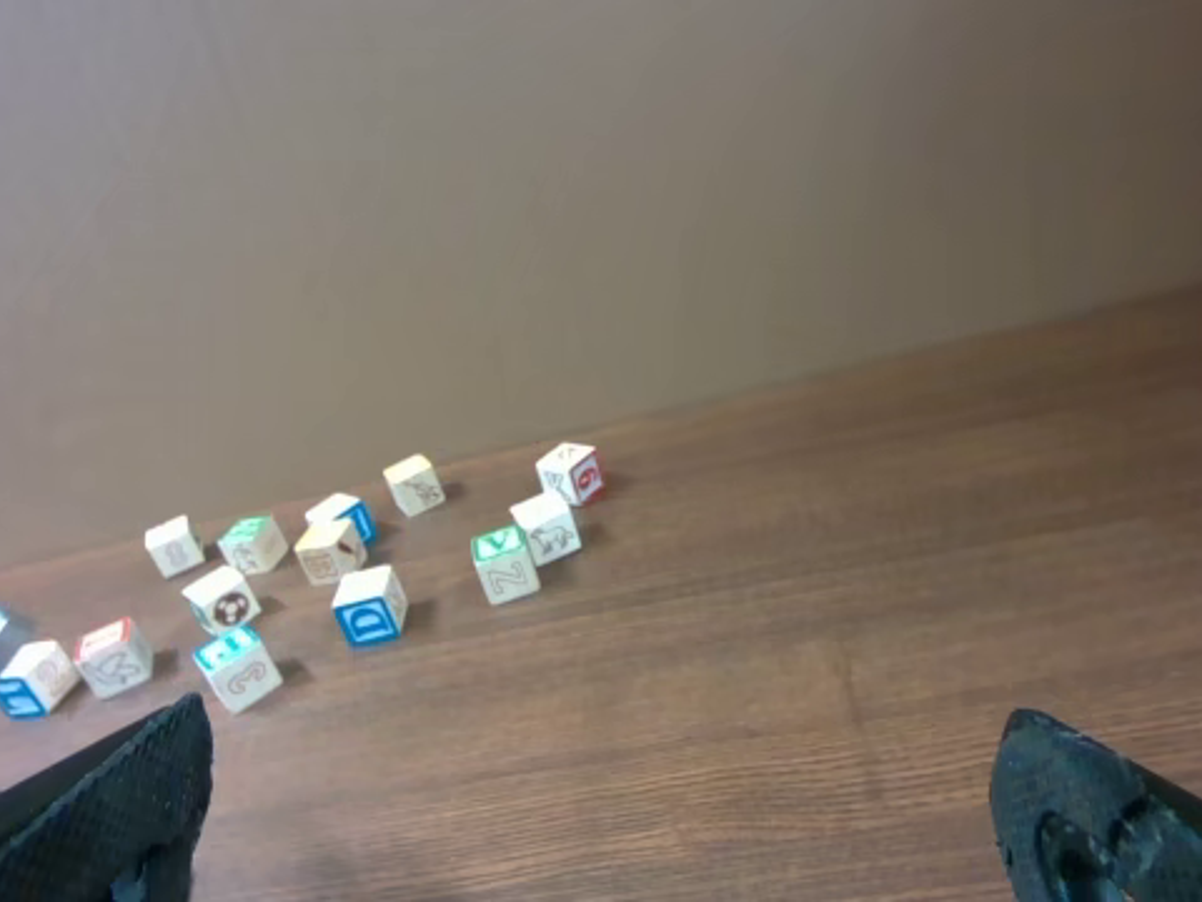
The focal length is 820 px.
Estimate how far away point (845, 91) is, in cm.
53.5
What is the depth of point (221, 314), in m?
0.601
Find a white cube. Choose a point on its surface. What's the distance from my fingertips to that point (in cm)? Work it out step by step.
Where the fingertips would meet: pixel (601, 747), depth ≈ 9.5 cm
White cube: pixel (236, 662), depth ≈ 42.2 cm
Forward = object depth − fingertip depth = 42.2 − 9.5 = 32.7 cm
Right of the fingertips ≈ -19.1 cm
Down from the fingertips ≈ 7.7 cm
Distance = √(forward² + right² + down²) = √(32.7² + (-19.1)² + 7.7²) = 38.6 cm
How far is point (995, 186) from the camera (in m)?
0.563
